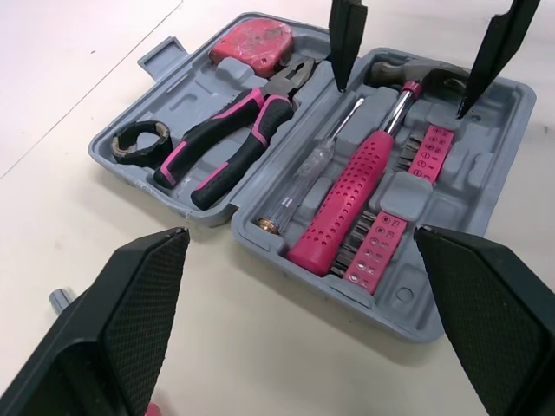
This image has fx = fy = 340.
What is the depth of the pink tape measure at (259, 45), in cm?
30.4
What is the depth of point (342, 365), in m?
0.168
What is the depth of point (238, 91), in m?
0.279
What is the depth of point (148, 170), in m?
0.235
